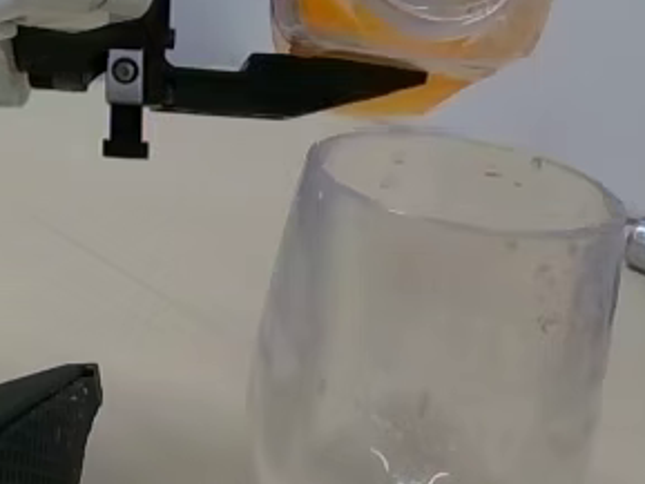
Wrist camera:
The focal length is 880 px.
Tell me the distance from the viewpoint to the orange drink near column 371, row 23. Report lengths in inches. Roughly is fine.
Approximately 7 inches.
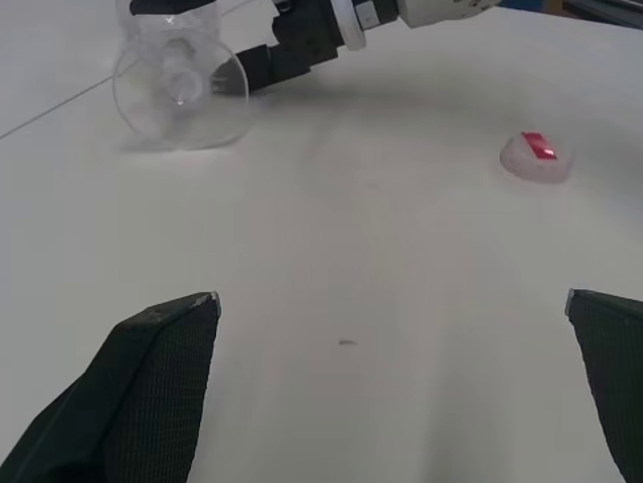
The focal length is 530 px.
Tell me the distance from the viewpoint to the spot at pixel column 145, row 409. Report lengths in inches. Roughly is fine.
Approximately 3 inches.
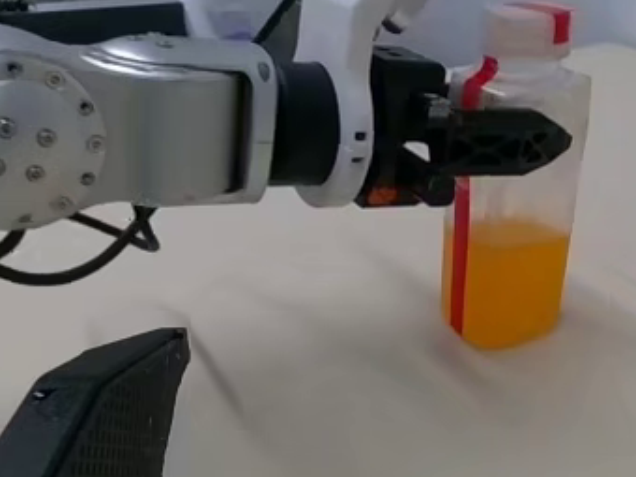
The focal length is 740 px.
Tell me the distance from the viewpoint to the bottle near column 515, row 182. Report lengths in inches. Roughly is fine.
Approximately 13 inches.
